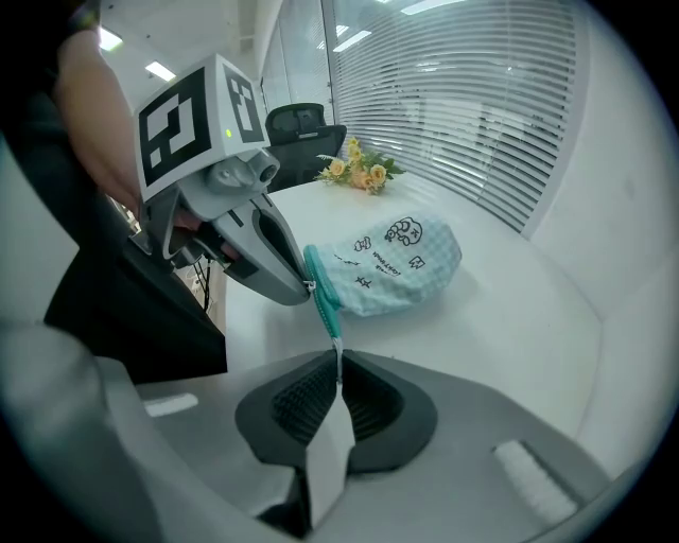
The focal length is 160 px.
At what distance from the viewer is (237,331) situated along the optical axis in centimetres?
17.8

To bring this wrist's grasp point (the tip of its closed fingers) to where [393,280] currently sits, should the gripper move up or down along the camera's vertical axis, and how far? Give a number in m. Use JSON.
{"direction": "up", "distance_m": 0.044}

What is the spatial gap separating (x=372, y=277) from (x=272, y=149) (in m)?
0.816

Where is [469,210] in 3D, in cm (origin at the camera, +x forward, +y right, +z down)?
(34.6, 34.4, -16.4)

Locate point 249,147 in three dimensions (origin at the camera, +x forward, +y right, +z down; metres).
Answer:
(0.083, -0.060, -0.082)

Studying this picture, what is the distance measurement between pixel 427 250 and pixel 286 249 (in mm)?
156

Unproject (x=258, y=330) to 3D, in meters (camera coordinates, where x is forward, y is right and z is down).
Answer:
(0.179, -0.101, 0.072)

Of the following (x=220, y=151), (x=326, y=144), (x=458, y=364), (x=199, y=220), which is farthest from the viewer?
(x=326, y=144)

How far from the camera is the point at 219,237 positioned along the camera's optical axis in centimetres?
9.4

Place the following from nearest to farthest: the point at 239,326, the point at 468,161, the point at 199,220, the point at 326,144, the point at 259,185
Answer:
the point at 199,220 < the point at 259,185 < the point at 239,326 < the point at 468,161 < the point at 326,144

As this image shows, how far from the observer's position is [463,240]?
26.8cm

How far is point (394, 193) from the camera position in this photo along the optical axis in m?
0.409

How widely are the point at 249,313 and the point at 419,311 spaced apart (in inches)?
8.63

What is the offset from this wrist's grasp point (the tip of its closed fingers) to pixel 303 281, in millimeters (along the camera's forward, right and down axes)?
(46, -28, -44)

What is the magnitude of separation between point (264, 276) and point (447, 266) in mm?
192

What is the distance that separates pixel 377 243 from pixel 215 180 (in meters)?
0.176

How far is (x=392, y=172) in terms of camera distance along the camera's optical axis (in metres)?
0.392

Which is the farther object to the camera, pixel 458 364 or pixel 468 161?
pixel 468 161

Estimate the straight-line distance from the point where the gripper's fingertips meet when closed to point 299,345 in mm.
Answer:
77

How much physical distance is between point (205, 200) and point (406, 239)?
0.635 ft

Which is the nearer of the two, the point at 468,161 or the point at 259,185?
the point at 259,185

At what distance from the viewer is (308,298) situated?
0.491ft

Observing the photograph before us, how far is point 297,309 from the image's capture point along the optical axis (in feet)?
0.642

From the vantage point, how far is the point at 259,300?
207mm

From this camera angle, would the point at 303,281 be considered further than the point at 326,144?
No

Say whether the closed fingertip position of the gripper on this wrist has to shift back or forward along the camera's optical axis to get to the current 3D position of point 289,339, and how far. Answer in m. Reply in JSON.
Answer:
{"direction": "forward", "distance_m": 0.064}

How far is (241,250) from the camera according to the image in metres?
0.098
